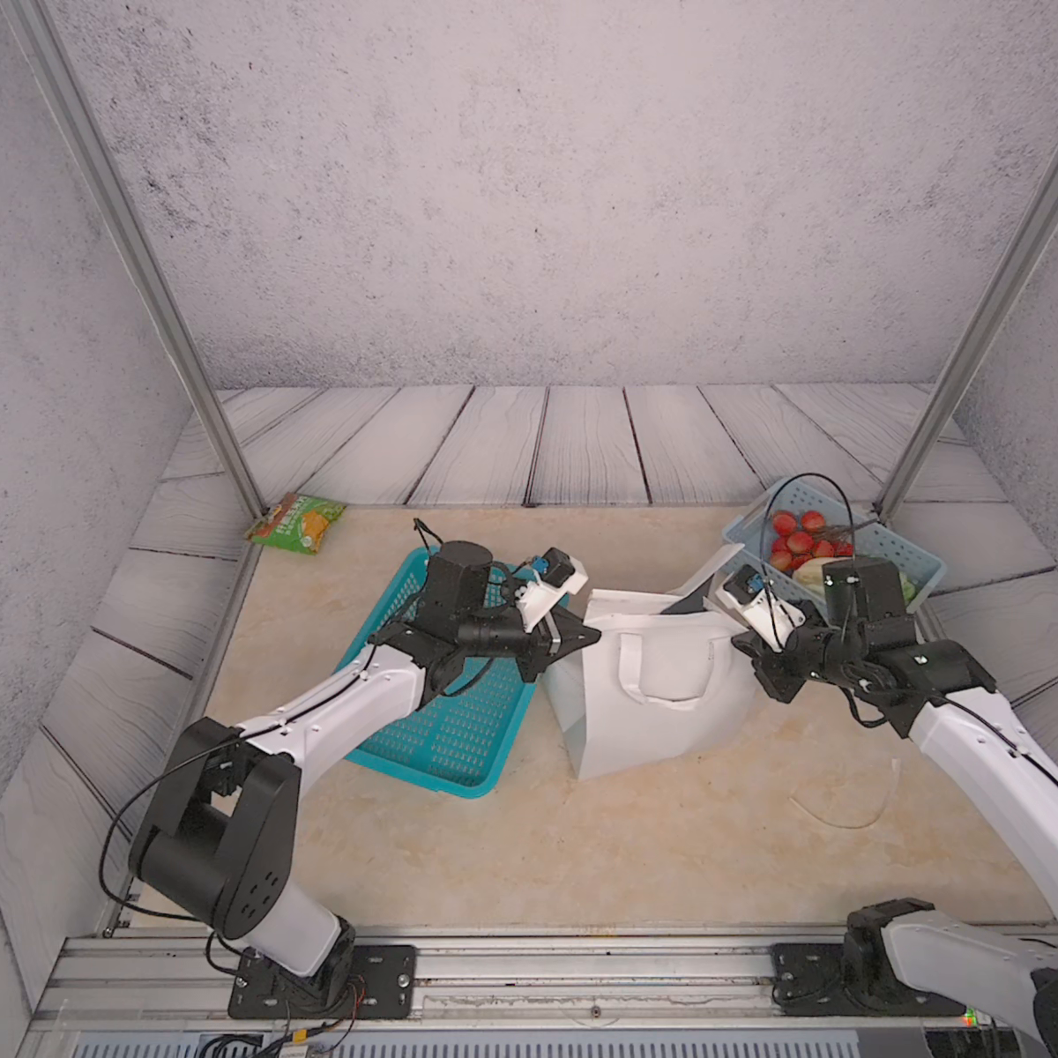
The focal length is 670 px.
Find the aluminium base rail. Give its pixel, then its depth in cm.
(619, 976), 76.1 cm
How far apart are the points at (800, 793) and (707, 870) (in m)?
0.172
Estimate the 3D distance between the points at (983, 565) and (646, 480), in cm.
55.2
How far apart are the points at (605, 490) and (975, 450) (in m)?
0.595
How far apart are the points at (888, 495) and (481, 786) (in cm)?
92.7
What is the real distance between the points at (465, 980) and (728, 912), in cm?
32.0
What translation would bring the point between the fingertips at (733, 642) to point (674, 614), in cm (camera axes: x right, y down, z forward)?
-7.6, -3.5, -1.7
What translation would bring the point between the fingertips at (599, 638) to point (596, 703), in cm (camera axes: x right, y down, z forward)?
-0.2, 8.2, 2.4
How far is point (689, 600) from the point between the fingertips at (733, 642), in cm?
8.7
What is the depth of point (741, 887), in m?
0.817
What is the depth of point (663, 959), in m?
0.765
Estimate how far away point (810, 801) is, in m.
0.880
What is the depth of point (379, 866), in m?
0.839
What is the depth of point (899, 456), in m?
1.183
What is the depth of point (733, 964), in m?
0.771
